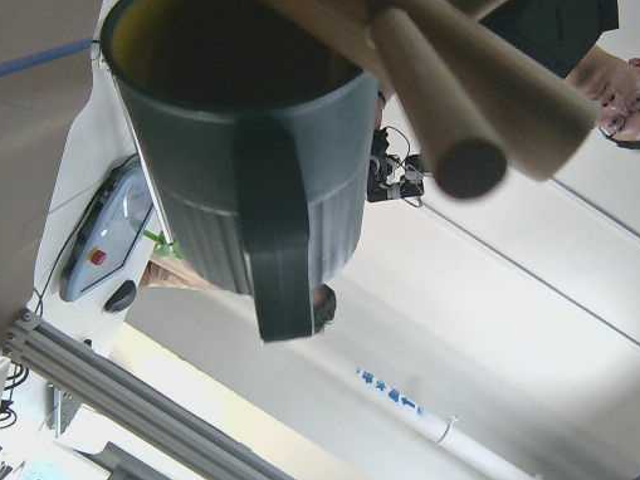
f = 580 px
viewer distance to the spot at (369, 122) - 18 cm
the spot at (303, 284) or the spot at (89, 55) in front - the spot at (303, 284)
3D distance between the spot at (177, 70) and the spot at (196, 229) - 5 cm
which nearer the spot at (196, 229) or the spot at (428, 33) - the spot at (428, 33)
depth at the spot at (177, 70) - 18 cm
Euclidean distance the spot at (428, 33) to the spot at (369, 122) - 5 cm
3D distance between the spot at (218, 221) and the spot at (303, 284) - 4 cm
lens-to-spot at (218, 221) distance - 18 cm
